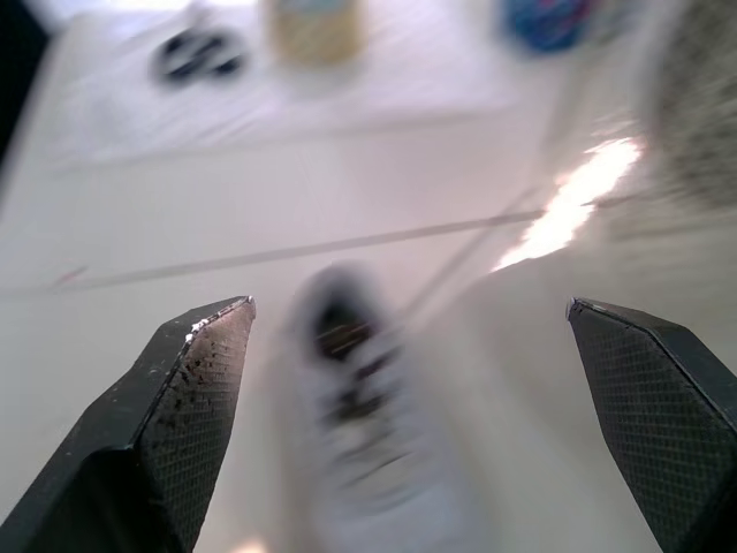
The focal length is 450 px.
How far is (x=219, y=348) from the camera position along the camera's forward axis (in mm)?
82

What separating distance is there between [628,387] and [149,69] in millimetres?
484

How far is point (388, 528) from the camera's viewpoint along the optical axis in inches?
7.90

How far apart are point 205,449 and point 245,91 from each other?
0.39 m

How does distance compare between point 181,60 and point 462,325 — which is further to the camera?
point 181,60

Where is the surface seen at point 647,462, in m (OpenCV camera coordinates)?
(0.045, 0.030, 0.072)

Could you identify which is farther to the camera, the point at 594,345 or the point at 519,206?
the point at 519,206

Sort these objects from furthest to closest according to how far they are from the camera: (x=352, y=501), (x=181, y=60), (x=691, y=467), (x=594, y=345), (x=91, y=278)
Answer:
(x=181, y=60) → (x=91, y=278) → (x=352, y=501) → (x=594, y=345) → (x=691, y=467)

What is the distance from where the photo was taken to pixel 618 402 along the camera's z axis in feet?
0.27

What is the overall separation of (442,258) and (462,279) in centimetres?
2.0

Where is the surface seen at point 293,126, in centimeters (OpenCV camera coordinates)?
(-6.4, -12.3, 37.5)

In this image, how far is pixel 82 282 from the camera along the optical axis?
0.954 ft

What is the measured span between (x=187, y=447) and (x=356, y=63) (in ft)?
1.36

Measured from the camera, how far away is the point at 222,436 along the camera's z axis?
0.263 ft

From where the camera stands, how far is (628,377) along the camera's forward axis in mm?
79

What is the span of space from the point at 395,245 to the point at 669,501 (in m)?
0.24

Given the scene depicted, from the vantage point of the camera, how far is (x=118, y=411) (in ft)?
0.20

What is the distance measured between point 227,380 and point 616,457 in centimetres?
7.2

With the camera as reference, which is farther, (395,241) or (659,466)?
(395,241)

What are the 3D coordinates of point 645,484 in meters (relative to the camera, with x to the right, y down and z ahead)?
(0.044, 0.034, 0.072)

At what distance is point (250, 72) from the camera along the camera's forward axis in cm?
41.8

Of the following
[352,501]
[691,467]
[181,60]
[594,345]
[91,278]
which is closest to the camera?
[691,467]

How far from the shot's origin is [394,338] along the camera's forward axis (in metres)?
0.26
